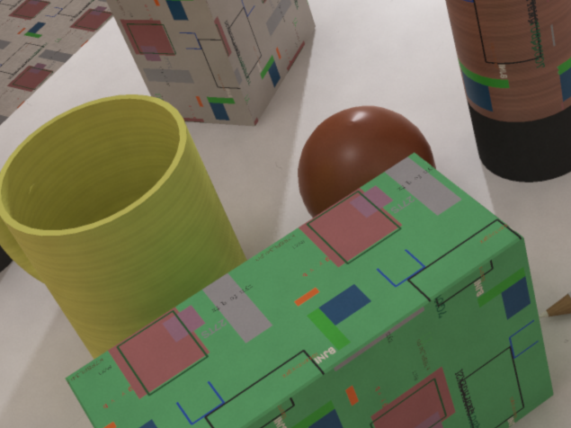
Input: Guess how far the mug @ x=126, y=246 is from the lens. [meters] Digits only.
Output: 0.436
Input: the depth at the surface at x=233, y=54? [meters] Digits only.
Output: 0.598
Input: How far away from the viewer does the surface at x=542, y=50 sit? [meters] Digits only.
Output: 0.479
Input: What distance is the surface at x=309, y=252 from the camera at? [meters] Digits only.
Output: 0.404
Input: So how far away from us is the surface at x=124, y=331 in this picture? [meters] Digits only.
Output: 0.469
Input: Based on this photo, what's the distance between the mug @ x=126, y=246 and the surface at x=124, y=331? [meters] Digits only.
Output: 0.050
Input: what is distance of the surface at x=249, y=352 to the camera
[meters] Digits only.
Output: 0.377
